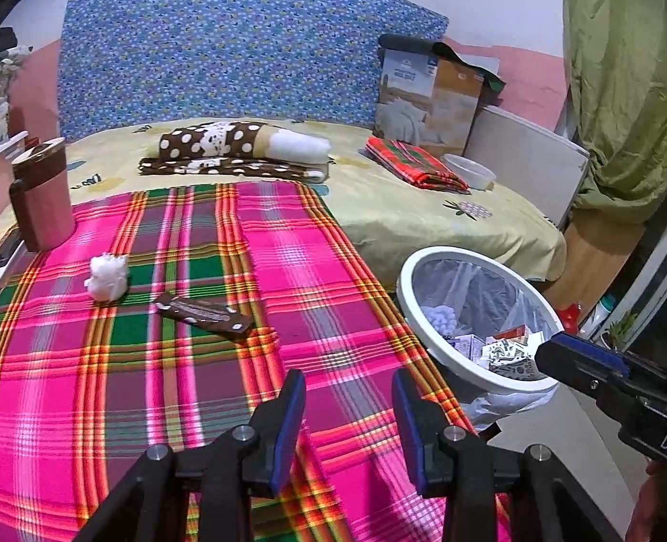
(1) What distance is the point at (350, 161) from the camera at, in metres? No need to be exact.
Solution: 0.93 m
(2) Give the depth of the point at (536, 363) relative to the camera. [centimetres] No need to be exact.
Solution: 12 cm
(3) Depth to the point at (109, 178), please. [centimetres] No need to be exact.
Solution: 60 cm
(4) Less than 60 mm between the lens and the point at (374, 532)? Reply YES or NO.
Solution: NO
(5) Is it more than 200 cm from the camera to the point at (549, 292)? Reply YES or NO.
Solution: NO
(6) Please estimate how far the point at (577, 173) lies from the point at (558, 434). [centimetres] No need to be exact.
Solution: 94 cm
